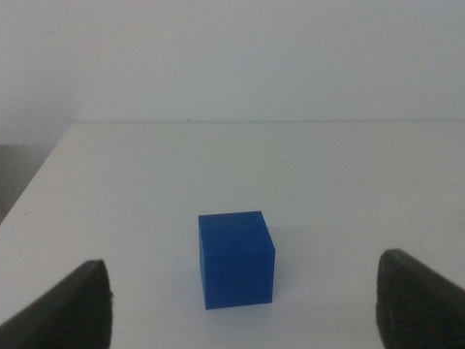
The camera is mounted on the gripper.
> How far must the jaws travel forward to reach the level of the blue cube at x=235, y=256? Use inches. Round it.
6 in
